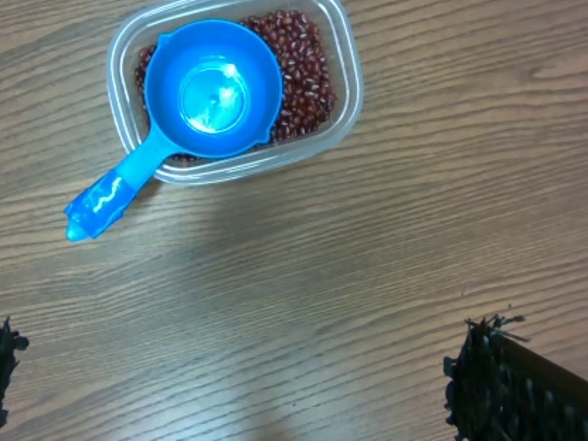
How much more forward travel do the fingers need to be level with the bowl @ (231,2), in m? Round it.
Roughly 0.25 m.
Is the robot's tool lined up with the small blue scoop, allowing 0.05 m of error?
Yes.
Please estimate how far the small blue scoop lies ahead of the gripper tips along its pointing axis. (Unit: m) Round it.
Roughly 0.25 m.
how much to move the arm left or right and up or down so it lines up with the bowl @ (231,2)
(Unit: m) Round it.
0.01 m to the left, 0.05 m up.
